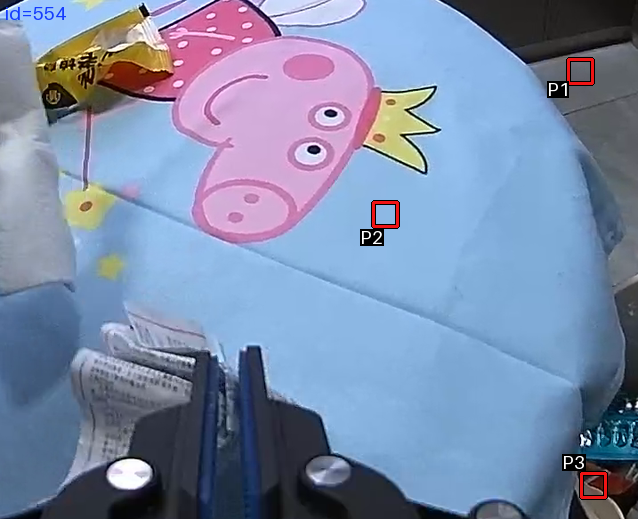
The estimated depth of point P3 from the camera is 33.4 cm.
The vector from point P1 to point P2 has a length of 126.5 cm.
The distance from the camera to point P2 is 22.5 cm.
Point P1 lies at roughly 121.6 cm from the camera.
